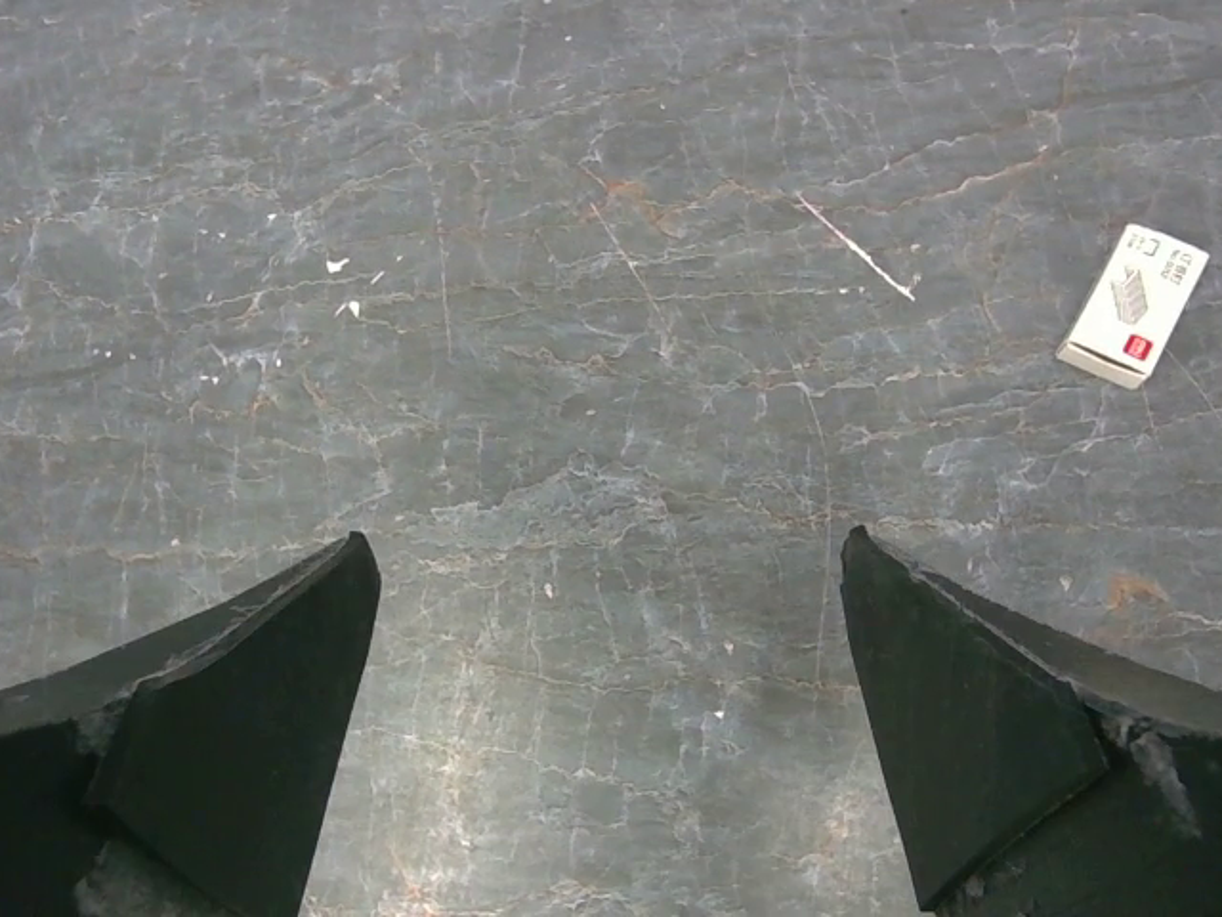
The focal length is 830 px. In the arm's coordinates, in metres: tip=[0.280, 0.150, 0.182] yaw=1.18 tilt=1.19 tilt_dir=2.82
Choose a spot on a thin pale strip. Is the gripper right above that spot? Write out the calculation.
Thin pale strip: at (854, 249)
Where the gripper would land: (686, 638)
Gap right in the image ≈ 0.074 m
Gap up in the image ≈ 0.157 m
Image right, in the arm's axes = (cos(yaw), sin(yaw)) = (cos(1.18), sin(1.18)) = (0.381, 0.925)
Image up, in the arm's axes = (-sin(yaw), cos(yaw)) = (-0.925, 0.381)
Move = gap right * image right + gap up * image up = 0.074 * (0.381, 0.925) + 0.157 * (-0.925, 0.381) = (-0.117, 0.128) m
New position = tip + move = (0.280, 0.150) + (-0.117, 0.128) = (0.163, 0.278) m
Length of the move = sqrt((-0.117)^2 + 0.128^2) = 0.173 m
Lined up (within 0.02 m)? 0.173 >= 0.02, so no
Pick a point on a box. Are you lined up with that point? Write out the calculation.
Box: at (1133, 306)
Where the gripper would land: (686, 638)
Gap right in the image ≈ 0.169 m
Gap up in the image ≈ 0.116 m
Image right, in the arm's axes = (cos(yaw), sin(yaw)) = (cos(1.18), sin(1.18)) = (0.381, 0.925)
Image up, in the arm's axes = (-sin(yaw), cos(yaw)) = (-0.925, 0.381)
Move = gap right * image right + gap up * image up = 0.169 * (0.381, 0.925) + 0.116 * (-0.925, 0.381) = (-0.043, 0.201) m
New position = tip + move = (0.280, 0.150) + (-0.043, 0.201) = (0.237, 0.351) m
Length of the move = sqrt((-0.043)^2 + 0.201^2) = 0.206 m
Lined up (within 0.02 m)? 0.206 >= 0.02, so no
